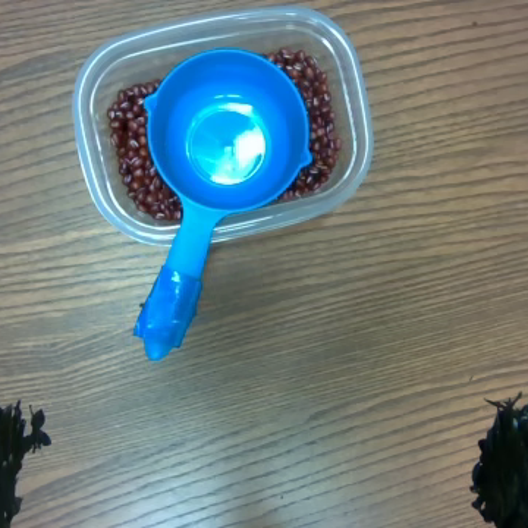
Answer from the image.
Operator: quick check: the blue scoop at pixel (219, 147) left or right of the tool tip
(A) right
(B) left
Robot: B
Operator: Looking at the wrist feed, should the fingers be moved up or down to point at the blue scoop at pixel (219, 147)?
(A) down
(B) up
Robot: B
Operator: What distance along the pointing axis separates the jaws from the blue scoop at pixel (219, 147)?
(A) 14.2 in
(B) 22.4 in
(C) 9.0 in
(D) 35.4 in
Robot: C
